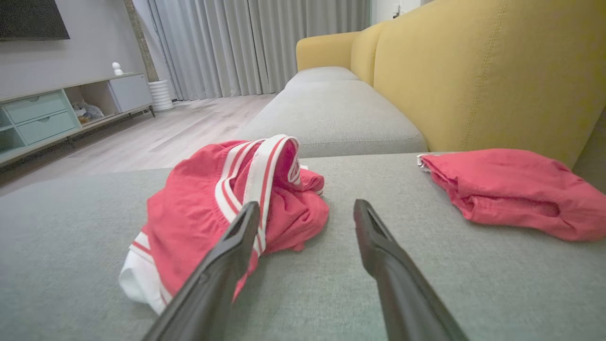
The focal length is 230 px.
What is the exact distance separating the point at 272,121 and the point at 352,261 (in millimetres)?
618

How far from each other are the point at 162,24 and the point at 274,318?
433.3cm

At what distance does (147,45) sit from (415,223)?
3821mm

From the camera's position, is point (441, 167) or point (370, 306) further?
point (441, 167)

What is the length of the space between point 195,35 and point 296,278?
13.382 feet

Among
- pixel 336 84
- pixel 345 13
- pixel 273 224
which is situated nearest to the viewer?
pixel 273 224

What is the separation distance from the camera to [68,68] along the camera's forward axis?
207.7 centimetres

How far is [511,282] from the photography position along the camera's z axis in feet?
0.592

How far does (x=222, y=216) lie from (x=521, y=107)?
61.0 cm

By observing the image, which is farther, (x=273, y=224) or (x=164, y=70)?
(x=164, y=70)

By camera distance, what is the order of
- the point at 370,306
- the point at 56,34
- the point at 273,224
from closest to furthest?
the point at 370,306
the point at 273,224
the point at 56,34

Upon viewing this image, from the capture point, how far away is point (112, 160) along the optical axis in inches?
64.11

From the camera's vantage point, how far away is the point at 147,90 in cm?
261.3

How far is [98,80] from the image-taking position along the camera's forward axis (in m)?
2.038

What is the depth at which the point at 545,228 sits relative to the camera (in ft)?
0.691

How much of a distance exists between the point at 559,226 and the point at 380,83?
3.975ft

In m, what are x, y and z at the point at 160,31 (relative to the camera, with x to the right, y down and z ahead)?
(-2.039, -2.247, 3.229)

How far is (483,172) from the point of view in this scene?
258mm

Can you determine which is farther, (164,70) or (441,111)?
(164,70)

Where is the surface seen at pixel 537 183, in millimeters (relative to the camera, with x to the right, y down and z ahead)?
(243, -7, 234)

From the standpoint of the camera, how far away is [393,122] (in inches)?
26.13

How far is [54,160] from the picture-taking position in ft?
5.705

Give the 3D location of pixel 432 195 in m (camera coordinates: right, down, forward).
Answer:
(0.160, 0.008, 0.286)
